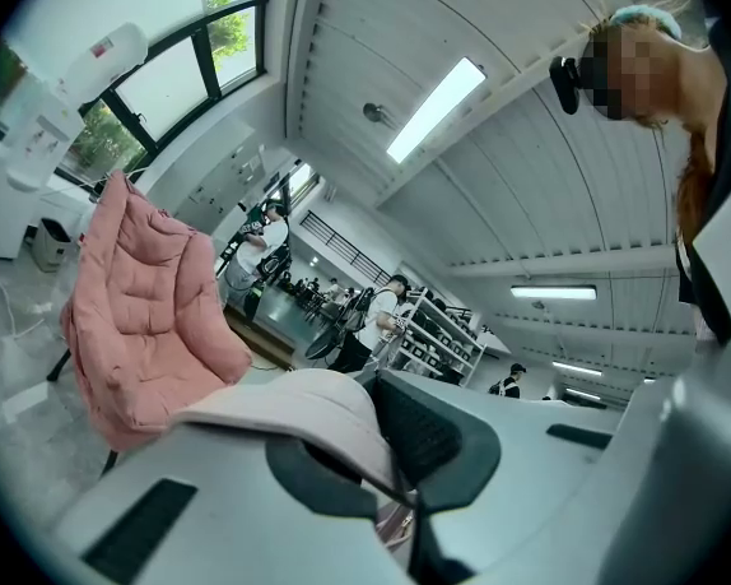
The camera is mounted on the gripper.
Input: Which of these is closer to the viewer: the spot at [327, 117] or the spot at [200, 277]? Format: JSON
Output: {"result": "spot at [200, 277]"}
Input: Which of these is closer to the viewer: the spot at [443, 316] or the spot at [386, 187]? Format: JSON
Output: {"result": "spot at [386, 187]"}
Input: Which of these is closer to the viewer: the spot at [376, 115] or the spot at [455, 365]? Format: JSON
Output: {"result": "spot at [376, 115]"}
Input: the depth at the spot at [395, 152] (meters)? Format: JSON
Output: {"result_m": 1.73}
